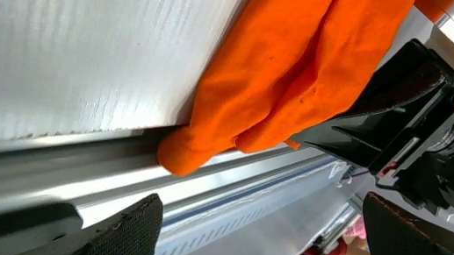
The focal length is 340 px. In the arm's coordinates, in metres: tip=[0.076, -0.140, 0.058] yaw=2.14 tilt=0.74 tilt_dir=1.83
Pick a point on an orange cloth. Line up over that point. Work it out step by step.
Orange cloth: pixel (313, 33)
Going straight down, the gripper lands at: (182, 110)
Gap right in the picture: about 0.089 m
Gap up in the picture: about -0.004 m
Picture right, in the arm's axes = (cos(yaw), sin(yaw)) = (cos(2.14), sin(2.14)) = (-0.539, 0.842)
Picture up, in the arm's axes = (-sin(yaw), cos(yaw)) = (-0.842, -0.539)
Move = gap right * picture right + gap up * picture up = 0.089 * (-0.539, 0.842) + (-0.004) * (-0.842, -0.539) = (-0.045, 0.077) m
Goal = tip + move = (0.076, -0.140) + (-0.045, 0.077) = (0.031, -0.063) m
Length of the move = sqrt((-0.045)^2 + 0.077^2) = 0.089 m
Lined up before moving (within 0.02 m)? 0.089 >= 0.02, so no
